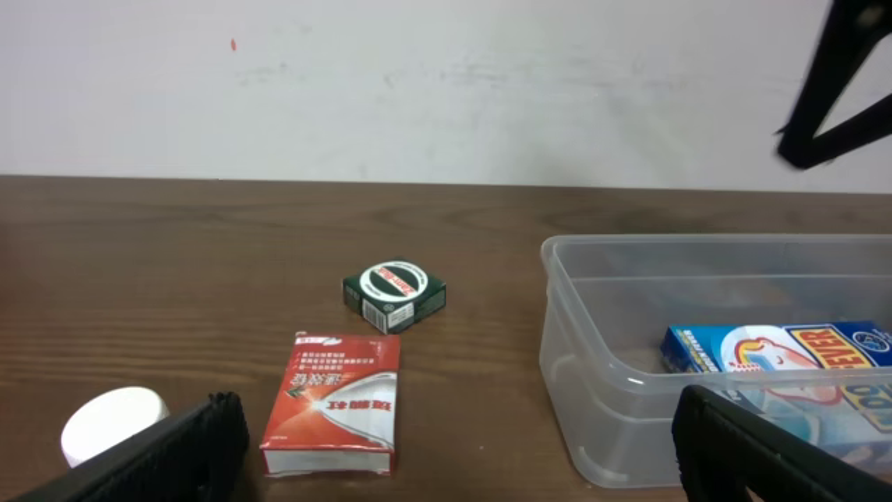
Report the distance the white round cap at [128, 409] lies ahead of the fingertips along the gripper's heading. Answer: The white round cap at [128, 409] is 5.2 centimetres ahead.
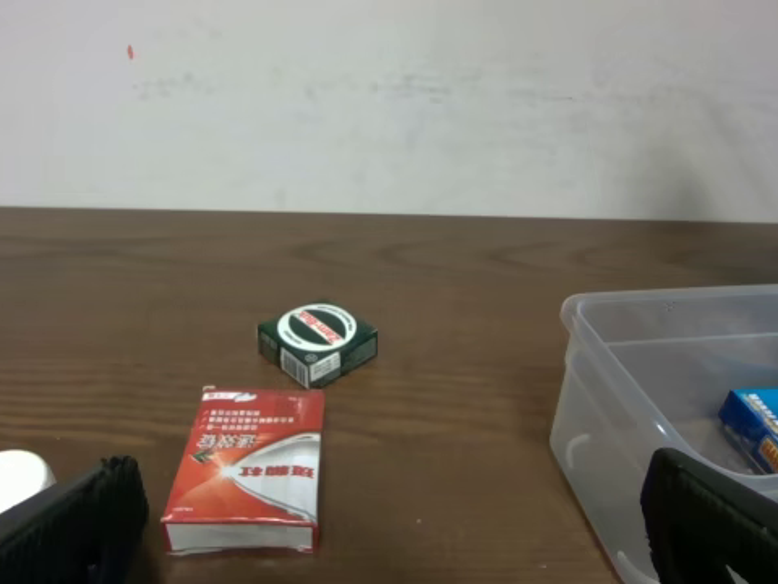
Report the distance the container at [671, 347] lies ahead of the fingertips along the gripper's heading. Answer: The container at [671, 347] is 19.9 centimetres ahead.
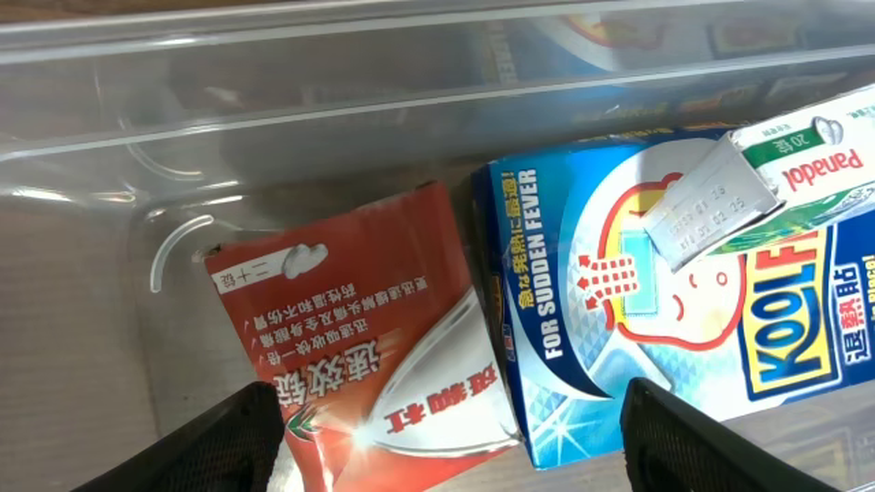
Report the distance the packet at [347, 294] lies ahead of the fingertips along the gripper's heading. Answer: The packet at [347, 294] is 3.0 centimetres ahead.
